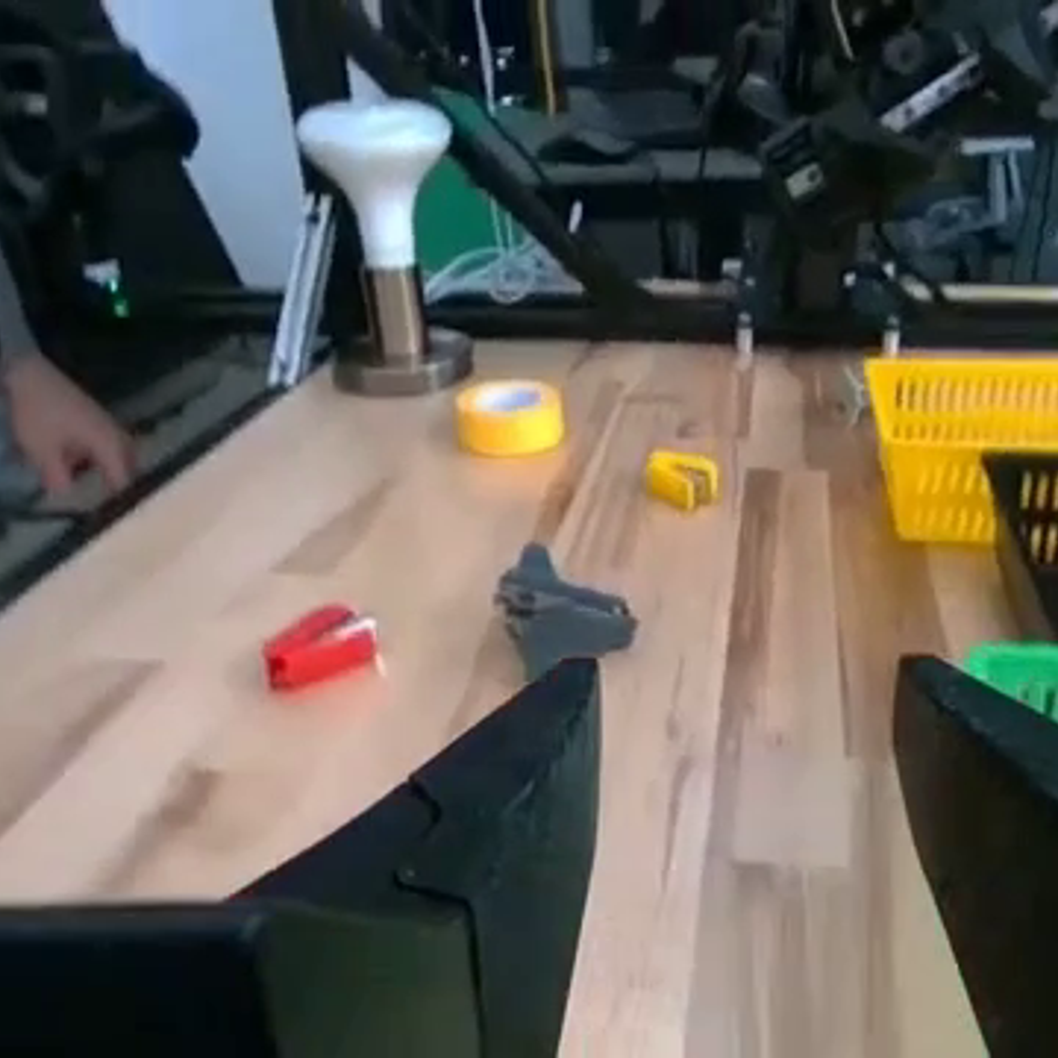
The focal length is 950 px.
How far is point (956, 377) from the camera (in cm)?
51.1
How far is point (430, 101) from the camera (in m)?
0.67
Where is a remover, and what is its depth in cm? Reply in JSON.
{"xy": [568, 606], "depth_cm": 36.7}
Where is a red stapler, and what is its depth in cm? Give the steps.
Pixel: (321, 648)
Edge pixels: (264, 664), (373, 628)
Size in the image = √((373 - 264)² + (664 - 628)²) = 115 px
Actual size ≈ 4.1 cm
Distance from the camera = focal length · actual size / size in the image = 950 · 4.1 / 115 = 33.9 cm
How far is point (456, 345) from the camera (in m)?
0.67
